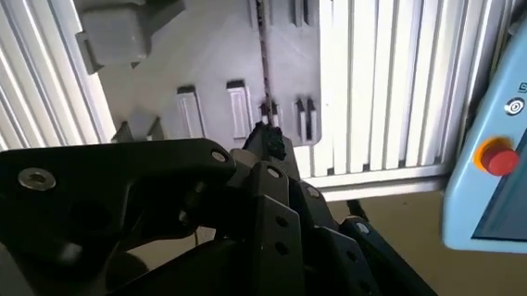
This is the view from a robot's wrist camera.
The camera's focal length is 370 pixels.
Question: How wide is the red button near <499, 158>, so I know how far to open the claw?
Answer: 0.032 meters

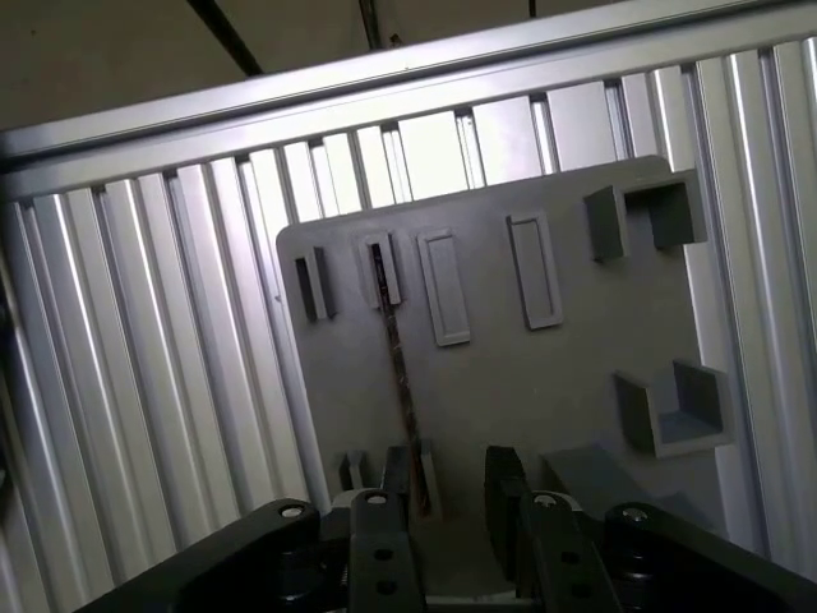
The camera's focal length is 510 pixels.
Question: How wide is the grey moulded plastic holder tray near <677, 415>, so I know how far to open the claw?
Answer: 0.051 meters

